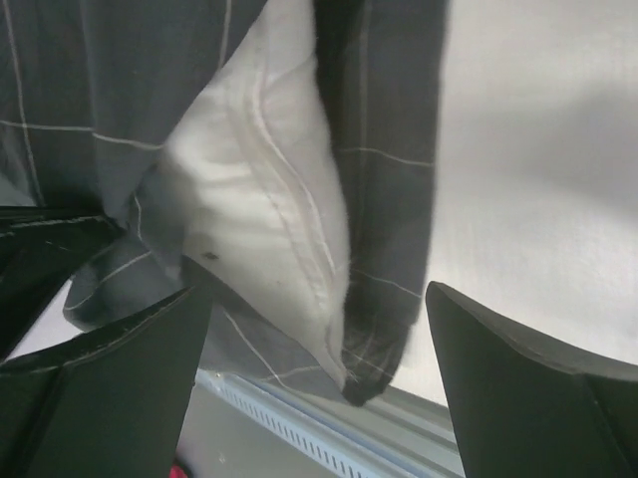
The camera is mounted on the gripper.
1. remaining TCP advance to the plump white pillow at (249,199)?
4.0 cm
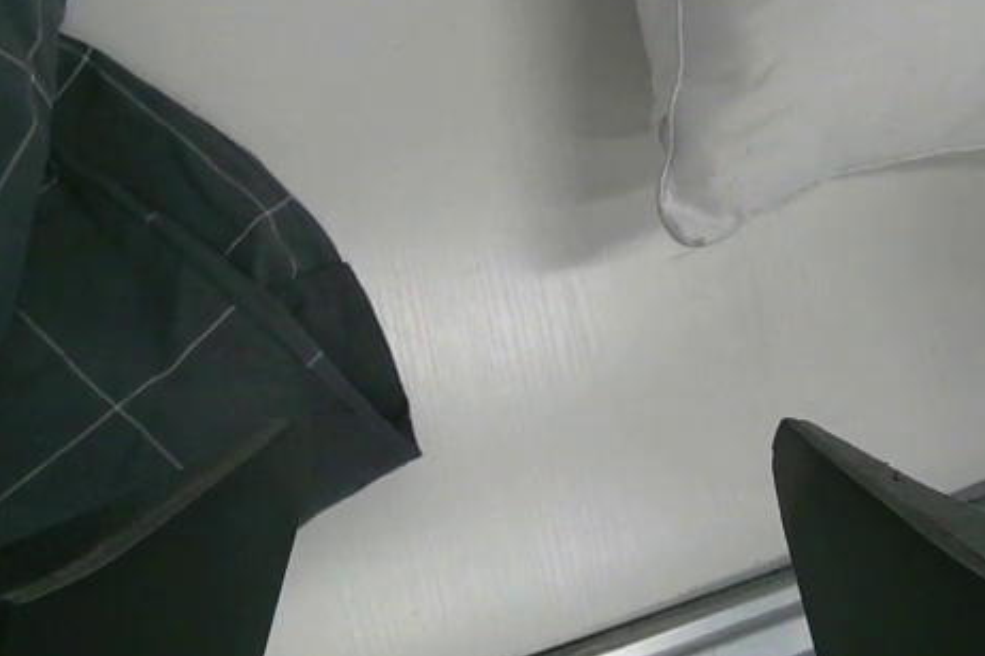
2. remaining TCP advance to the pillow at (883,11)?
22.0 cm
